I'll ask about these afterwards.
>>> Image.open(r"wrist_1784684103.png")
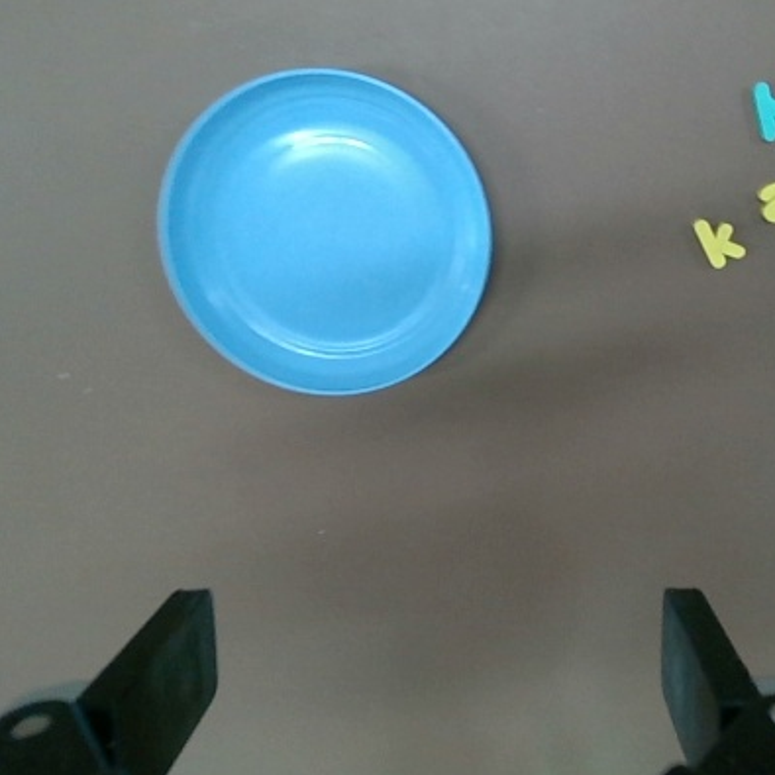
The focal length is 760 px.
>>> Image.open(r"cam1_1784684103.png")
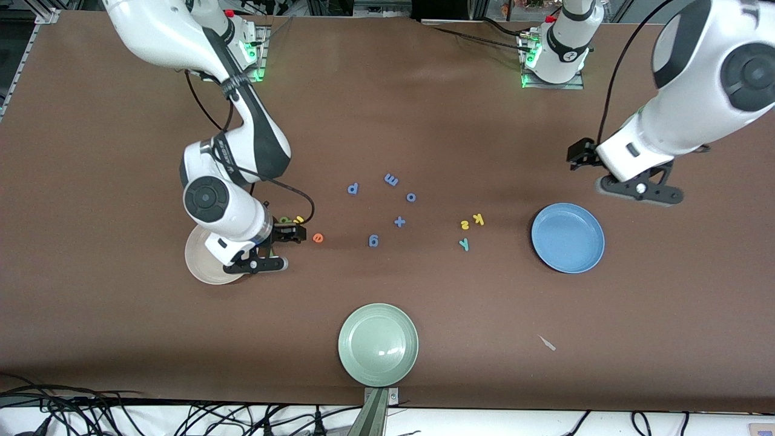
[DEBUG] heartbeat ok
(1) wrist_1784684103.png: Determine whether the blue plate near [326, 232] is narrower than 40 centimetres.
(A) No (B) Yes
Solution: B
